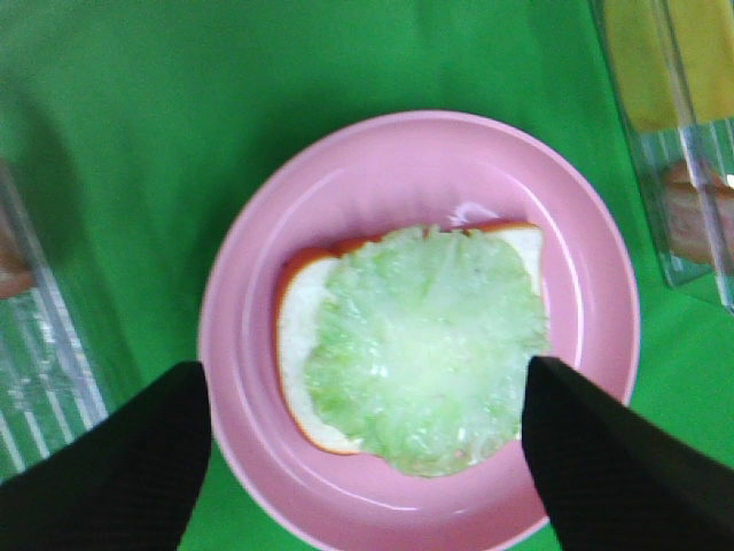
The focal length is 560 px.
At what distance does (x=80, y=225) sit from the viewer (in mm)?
241

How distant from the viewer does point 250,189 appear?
0.258 metres

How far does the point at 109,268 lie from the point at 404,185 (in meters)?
0.135

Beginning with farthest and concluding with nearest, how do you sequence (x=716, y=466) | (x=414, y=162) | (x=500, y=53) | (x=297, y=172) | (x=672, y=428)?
(x=672, y=428), (x=500, y=53), (x=414, y=162), (x=297, y=172), (x=716, y=466)

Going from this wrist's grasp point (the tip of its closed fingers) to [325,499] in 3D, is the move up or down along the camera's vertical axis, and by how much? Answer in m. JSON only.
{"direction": "down", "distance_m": 0.084}

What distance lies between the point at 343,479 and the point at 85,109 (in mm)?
201

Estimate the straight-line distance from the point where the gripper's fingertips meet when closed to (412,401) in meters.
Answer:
0.144

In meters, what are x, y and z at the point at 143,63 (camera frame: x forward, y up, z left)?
(0.242, 0.079, 0.094)

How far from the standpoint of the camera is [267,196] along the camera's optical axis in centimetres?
23.1

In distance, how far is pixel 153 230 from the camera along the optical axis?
0.248m

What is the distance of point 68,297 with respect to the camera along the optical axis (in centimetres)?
24.2

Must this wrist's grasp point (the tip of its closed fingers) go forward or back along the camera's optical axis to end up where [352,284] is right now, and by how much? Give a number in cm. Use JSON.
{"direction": "forward", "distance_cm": 12.7}

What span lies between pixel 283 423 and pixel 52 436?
98 mm

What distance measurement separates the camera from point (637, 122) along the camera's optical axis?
29.9 centimetres

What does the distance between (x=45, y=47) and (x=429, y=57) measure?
167 millimetres

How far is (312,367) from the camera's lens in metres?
0.247

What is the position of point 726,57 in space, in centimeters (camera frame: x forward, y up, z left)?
(23.0, 7.8, -14.6)

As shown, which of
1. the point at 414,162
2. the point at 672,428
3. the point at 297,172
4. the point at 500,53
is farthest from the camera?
the point at 672,428

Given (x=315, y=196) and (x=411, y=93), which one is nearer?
(x=315, y=196)

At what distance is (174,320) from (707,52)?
255 millimetres

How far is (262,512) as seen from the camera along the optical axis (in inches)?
10.69

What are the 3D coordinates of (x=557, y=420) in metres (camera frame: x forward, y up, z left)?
(0.103, -0.031, -0.035)

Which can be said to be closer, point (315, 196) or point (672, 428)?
point (315, 196)

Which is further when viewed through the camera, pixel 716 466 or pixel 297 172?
pixel 297 172

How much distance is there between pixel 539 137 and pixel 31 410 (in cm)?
26.9

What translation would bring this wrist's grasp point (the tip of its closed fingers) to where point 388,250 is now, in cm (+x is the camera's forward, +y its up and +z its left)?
(12.9, 3.2, -1.0)

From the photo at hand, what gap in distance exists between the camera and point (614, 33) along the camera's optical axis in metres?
0.290
